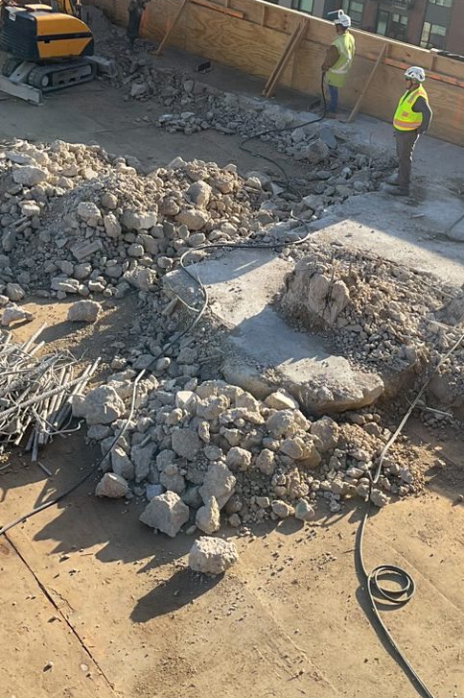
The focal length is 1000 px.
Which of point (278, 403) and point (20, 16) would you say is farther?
point (20, 16)

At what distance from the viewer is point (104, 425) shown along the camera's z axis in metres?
10.4

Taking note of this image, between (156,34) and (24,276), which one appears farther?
(156,34)

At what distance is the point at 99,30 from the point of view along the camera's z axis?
20953mm

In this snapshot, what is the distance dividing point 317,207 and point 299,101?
5.04 m

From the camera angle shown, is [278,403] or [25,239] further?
[25,239]

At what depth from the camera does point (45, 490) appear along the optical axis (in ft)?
32.6

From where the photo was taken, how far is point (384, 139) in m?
16.9

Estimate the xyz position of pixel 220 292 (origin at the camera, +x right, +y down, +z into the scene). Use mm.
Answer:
(-143, -684, 11997)

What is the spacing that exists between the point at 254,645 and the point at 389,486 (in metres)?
2.43

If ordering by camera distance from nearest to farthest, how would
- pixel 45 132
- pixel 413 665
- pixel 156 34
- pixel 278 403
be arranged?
pixel 413 665
pixel 278 403
pixel 45 132
pixel 156 34

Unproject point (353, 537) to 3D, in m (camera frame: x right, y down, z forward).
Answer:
(1.15, 1.77, 9.61)

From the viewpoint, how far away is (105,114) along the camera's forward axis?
1814 centimetres

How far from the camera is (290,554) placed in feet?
30.7

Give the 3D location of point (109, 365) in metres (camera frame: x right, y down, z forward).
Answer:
(-1.39, 0.18, 11.45)

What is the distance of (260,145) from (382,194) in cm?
321

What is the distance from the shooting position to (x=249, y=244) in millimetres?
13092

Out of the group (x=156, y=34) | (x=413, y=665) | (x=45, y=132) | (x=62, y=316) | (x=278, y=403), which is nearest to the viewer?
(x=413, y=665)

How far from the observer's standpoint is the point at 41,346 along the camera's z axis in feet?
37.6

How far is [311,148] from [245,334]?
6088 millimetres

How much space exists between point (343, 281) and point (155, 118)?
26.1 feet

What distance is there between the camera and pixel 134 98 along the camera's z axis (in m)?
18.8

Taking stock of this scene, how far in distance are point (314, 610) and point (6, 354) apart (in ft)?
14.2
